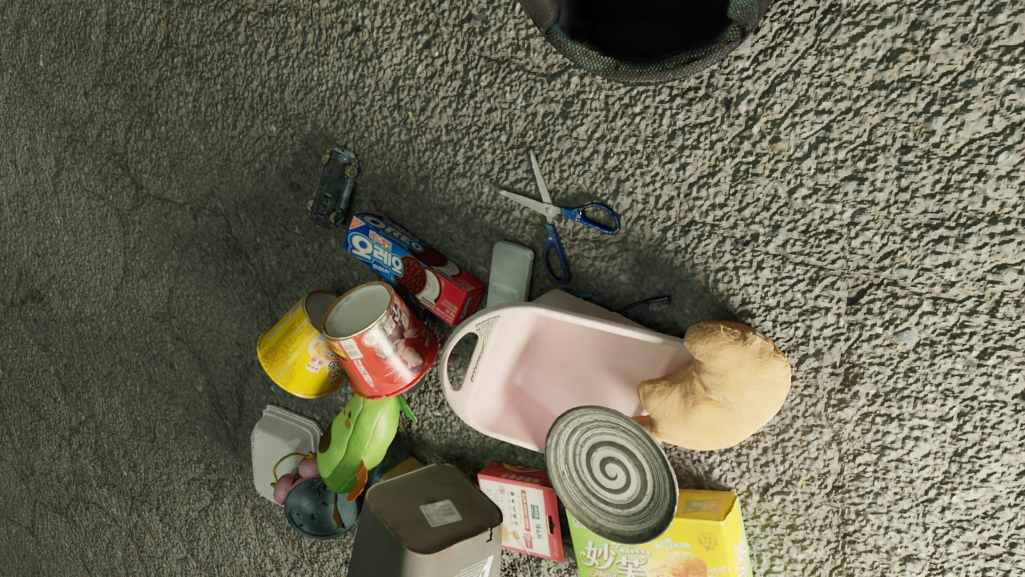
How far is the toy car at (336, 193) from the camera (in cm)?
105.3
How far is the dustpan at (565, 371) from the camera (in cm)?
87.5
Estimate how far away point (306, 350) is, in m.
1.037
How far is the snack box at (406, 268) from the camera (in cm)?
100.4
